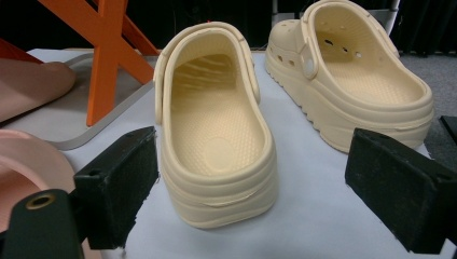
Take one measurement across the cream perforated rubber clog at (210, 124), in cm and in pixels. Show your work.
Physical size ≈ 7.4 cm
Edge pixels: (162, 138), (260, 111)
Size in pixels = √((260 − 162)² + (138 − 111)²) = 102 px
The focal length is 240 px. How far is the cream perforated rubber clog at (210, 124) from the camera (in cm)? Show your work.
Depth = focal length × physical size / size in pixels = 240 × 7.4 / 102 = 17.4 cm
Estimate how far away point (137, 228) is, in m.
0.172
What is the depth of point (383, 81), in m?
0.239
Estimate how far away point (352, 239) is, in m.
0.151
